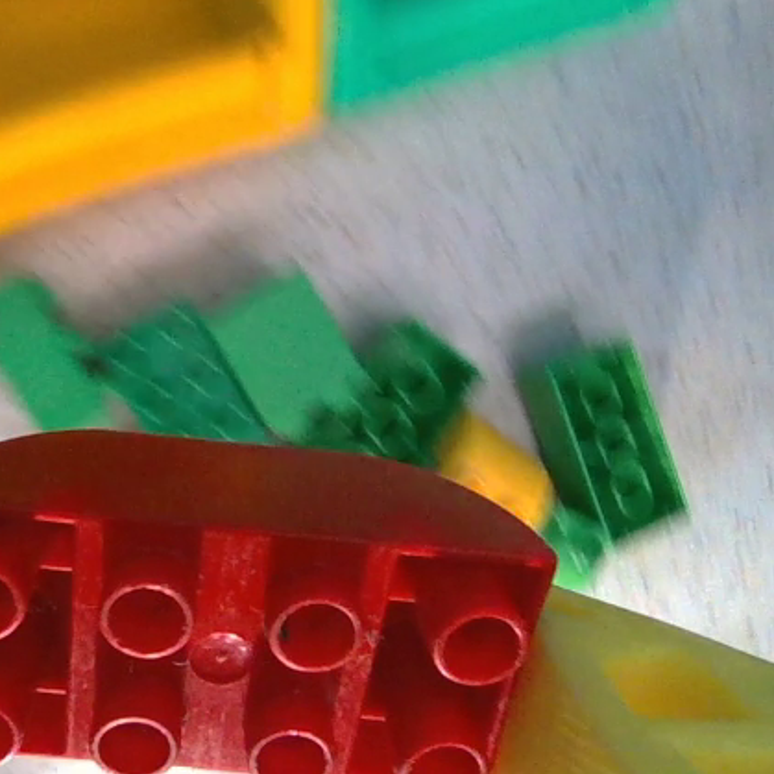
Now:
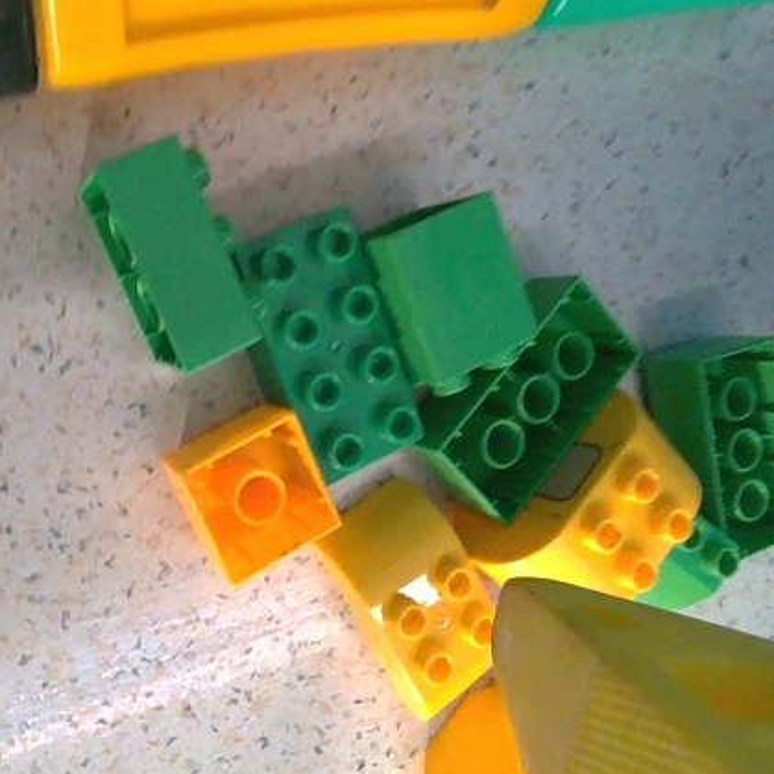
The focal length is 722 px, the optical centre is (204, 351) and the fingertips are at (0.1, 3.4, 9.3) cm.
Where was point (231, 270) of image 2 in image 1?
[79, 371]
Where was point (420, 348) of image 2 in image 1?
[258, 404]
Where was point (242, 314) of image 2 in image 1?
[98, 402]
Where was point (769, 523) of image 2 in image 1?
[656, 504]
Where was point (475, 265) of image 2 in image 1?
[297, 330]
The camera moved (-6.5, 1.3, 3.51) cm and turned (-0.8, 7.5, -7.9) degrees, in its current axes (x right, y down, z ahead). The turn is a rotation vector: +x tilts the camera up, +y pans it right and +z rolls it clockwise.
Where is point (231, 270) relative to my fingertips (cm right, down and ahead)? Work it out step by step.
In image 1: (79, 371)
Lens distortion: small
Corrected for the turn = (79, 371) rotated by (0.8, -7.5, 7.9) degrees = (-22, 337)
Shift in x = -22 - 231 = -253 px
Pixels from centre = -22 - 204 = -226 px
Depth = (focal length · move right - pixels from centre · move ahead) / shift = (722 · (-6.5) - (-226) · 3.51) / (-253) = (-4693 - (-793.26)) / (-253) = -3899.74 / (-253) = 15.4 cm
Right of the camera = (x - centre x) · depth / focal length = (231 - 204) · 15.4 / 722 = 0.6 cm
Down from the camera = (y - centre y) · depth / focal length = (270 - 351) · 15.4 / 722 = -1.7 cm
Offset = (right, down, depth) - fingertips = (0.6, -1.7, 15.4) - (0.1, 3.4, 9.3) = (0.5, -5.1, 6.1) cm
Between the fingers? no
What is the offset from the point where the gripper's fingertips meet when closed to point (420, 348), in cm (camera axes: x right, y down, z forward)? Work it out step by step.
In image 1: (258, 404)
Lens distortion: small
Corrected for the turn = (258, 404) rotated by (0.8, -7.5, 7.9) degrees = (157, 394)
Shift in x = 157 - 420 = -263 px
Pixels from centre = 157 - 204 = -47 px
Depth = (focal length · move right - pixels from centre · move ahead) / shift = (722 · (-6.5) - (-47) · 3.51) / (-263) = (-4693 - (-164.97)) / (-263) = -4528.03 / (-263) = 17.2 cm
Right of the camera = (x - centre x) · depth / focal length = (420 - 204) · 17.2 / 722 = 5.1 cm
Down from the camera = (y - centre y) · depth / focal length = (348 - 351) · 17.2 / 722 = -0.1 cm
Offset = (right, down, depth) - fingertips = (5.1, -0.1, 17.2) - (0.1, 3.4, 9.3) = (5.0, -3.5, 7.9) cm
Between the fingers? no
